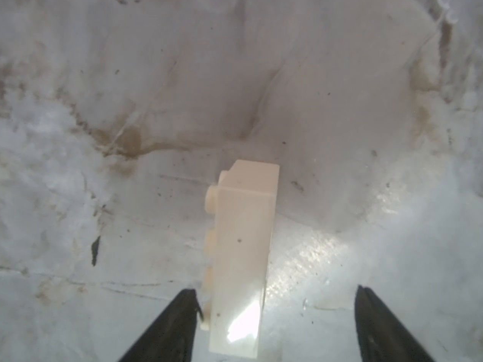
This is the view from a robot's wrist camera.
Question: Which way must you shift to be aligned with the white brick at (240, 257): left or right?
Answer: left

